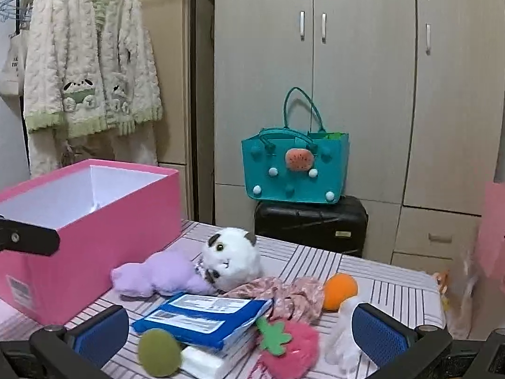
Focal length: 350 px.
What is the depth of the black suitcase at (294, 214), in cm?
107.2
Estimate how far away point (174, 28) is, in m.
1.23
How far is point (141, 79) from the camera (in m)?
1.20
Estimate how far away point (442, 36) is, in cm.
87.8
